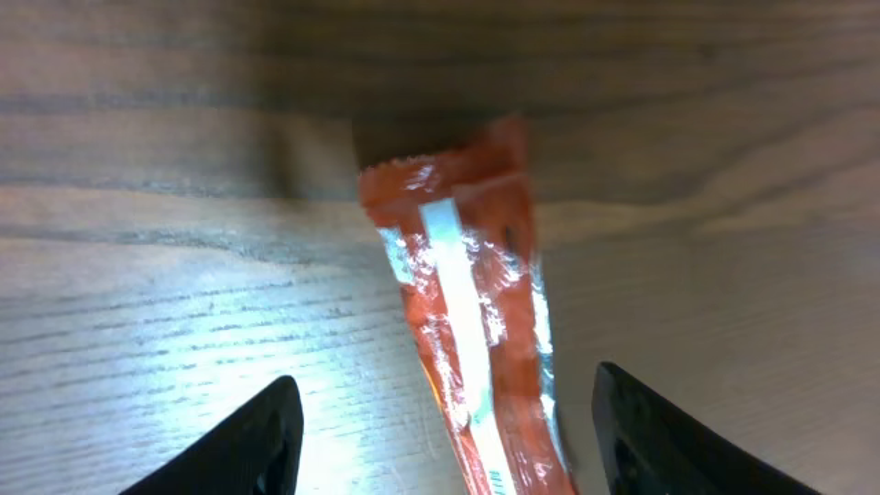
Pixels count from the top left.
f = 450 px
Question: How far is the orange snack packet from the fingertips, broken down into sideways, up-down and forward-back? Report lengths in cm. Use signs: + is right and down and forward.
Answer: [0.3, -2.8, 5.5]

